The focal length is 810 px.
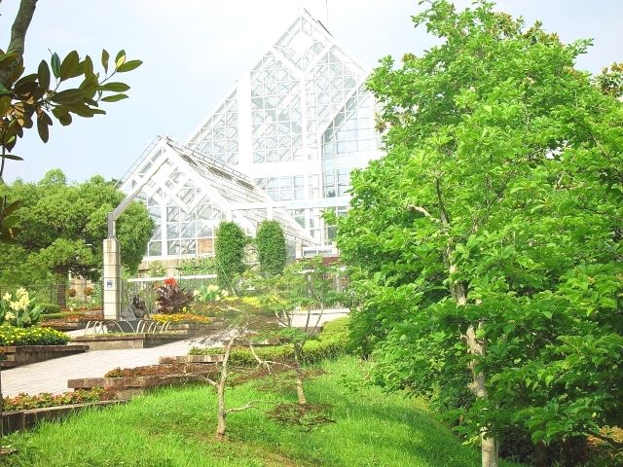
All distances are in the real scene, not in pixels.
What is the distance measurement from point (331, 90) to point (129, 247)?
713 inches

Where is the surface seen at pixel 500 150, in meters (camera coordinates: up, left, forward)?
(0.67, -1.52, 6.52)

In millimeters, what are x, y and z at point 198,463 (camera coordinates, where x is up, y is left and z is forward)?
(-2012, 991, 7098)

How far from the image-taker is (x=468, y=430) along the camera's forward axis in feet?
20.1

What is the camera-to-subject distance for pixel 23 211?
35.2m

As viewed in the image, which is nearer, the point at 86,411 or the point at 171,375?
the point at 86,411

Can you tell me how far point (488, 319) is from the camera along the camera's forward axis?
6.09 metres

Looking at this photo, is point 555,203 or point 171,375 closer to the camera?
point 555,203

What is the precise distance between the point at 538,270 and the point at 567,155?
1002 mm

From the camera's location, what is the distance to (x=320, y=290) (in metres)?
11.6

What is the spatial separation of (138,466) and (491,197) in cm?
367

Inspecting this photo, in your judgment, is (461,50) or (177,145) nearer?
(461,50)

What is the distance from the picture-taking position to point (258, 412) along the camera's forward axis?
979 cm

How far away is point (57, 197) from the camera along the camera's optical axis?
3619 centimetres

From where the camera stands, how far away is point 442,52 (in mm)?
11070

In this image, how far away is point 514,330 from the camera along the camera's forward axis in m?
6.03

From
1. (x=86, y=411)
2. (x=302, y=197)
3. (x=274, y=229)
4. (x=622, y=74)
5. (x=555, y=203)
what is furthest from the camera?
(x=302, y=197)

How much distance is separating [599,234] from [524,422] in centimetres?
166

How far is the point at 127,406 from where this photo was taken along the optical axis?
360 inches

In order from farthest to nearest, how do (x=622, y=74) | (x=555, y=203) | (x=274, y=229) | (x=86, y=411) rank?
(x=274, y=229) → (x=622, y=74) → (x=86, y=411) → (x=555, y=203)

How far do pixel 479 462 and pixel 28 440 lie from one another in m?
5.67

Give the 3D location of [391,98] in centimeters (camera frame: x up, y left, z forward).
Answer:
(182, -108, 1095)

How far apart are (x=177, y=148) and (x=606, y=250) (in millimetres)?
32018
